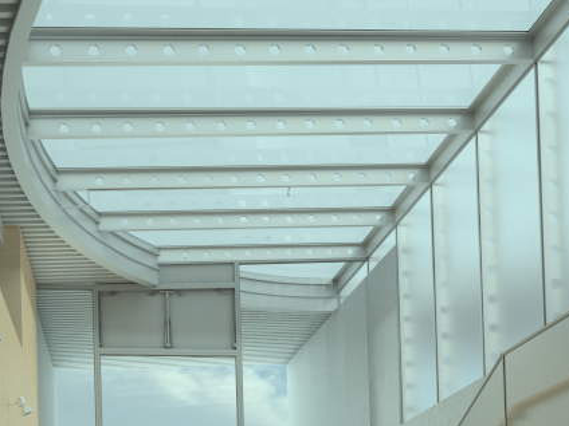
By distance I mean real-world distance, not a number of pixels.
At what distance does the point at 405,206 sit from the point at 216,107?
3.94 metres

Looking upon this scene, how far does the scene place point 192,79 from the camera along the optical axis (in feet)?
37.4

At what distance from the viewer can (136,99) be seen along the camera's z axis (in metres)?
11.8

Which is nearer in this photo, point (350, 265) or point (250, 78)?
point (250, 78)

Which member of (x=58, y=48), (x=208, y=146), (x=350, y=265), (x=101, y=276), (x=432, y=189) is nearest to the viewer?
(x=58, y=48)

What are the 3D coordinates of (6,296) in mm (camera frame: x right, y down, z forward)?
(-3143, 958, 13432)

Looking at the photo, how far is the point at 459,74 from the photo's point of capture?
11703mm

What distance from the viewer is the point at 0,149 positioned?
37.3 ft

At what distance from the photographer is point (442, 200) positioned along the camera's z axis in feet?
44.8

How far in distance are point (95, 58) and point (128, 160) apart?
312cm

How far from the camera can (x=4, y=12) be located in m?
8.75

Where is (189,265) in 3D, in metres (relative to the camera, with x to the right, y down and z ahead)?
(-1.35, 0.76, 16.96)

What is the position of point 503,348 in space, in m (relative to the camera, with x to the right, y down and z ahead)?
(2.14, 1.28, 11.22)

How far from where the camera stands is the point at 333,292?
56.3 feet

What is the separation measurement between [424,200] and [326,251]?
356 centimetres

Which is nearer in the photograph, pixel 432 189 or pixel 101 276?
pixel 432 189

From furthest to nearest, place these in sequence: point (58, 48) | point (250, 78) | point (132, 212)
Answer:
point (132, 212) > point (250, 78) > point (58, 48)

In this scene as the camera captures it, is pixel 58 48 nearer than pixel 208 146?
Yes

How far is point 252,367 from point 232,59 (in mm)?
7024

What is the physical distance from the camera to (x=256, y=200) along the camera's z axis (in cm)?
1508

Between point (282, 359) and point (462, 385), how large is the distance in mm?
4707

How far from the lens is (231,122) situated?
12.2 meters

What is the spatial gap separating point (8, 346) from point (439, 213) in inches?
206
